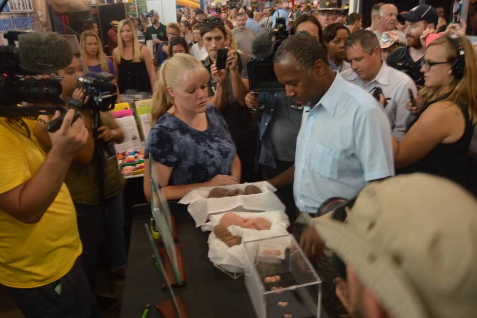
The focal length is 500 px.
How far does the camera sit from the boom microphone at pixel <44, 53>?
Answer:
1.59 m.
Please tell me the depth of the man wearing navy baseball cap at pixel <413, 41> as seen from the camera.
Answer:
3.12 m.
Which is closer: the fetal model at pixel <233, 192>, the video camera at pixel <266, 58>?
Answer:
The fetal model.
